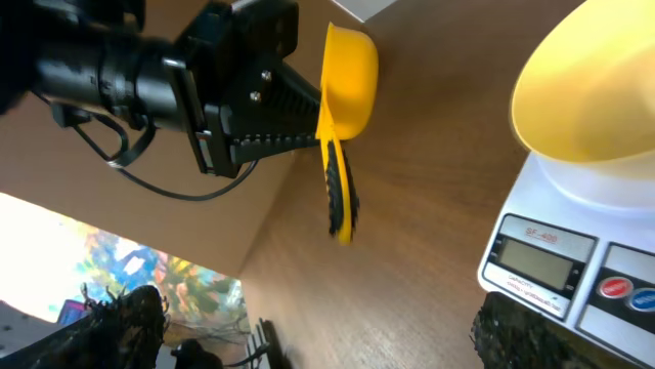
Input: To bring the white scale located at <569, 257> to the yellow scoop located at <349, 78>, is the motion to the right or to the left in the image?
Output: Left
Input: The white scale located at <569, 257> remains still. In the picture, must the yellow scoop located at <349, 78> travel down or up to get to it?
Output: Down
